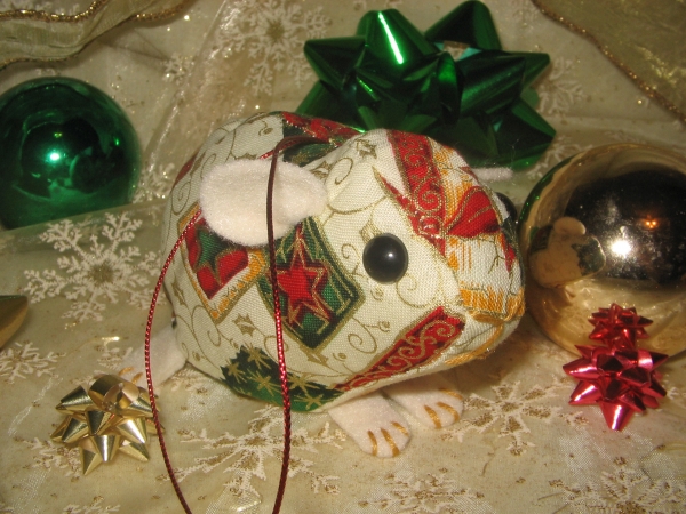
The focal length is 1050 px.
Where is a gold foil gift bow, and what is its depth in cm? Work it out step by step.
Position in the image: (106, 420)
Opposite edges: (53, 433), (151, 412)
Size in the image = √((151 − 53)² + (433 − 412)²) = 100 px
Physical size ≈ 2.9 cm
Depth = focal length × physical size ÷ size in the image = 1050 × 2.9 ÷ 100 = 30.4 cm
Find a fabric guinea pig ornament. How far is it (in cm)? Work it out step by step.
Position in the image: (341, 271)
Opposite edges: (166, 216), (512, 326)
Size in the image = √((512 − 166)² + (326 − 216)²) = 363 px
Physical size ≈ 9.5 cm
Depth = focal length × physical size ÷ size in the image = 1050 × 9.5 ÷ 363 = 27.5 cm
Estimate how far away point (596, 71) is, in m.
0.414
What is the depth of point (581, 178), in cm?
32.1
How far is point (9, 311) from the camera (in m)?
0.333
